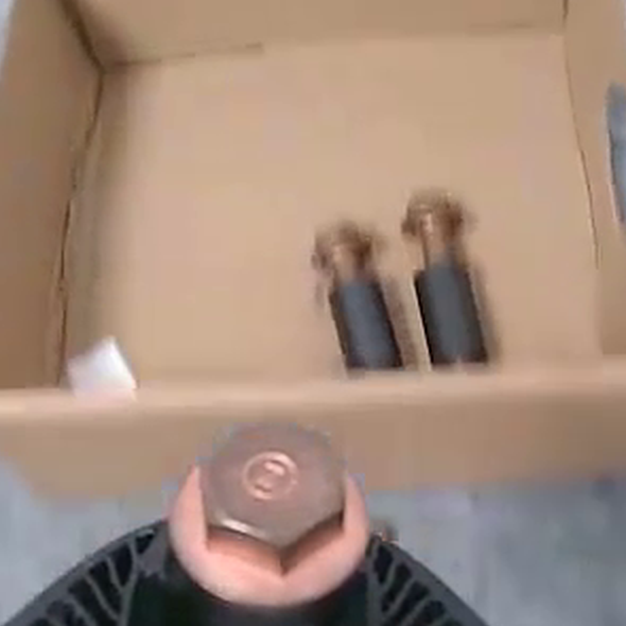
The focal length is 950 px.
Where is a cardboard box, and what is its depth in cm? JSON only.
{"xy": [238, 71], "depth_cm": 37.4}
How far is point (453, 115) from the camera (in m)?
0.35
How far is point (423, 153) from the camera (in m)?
0.35
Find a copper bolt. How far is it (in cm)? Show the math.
Location: (436, 219)
Opposite edges: (432, 192), (432, 262)
Apparent size = 262 - 192 = 70 px
Actual size ≈ 2.4 cm
Distance = focal length × actual size / apparent size = 950 × 2.4 / 70 = 32.6 cm
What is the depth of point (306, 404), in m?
0.24
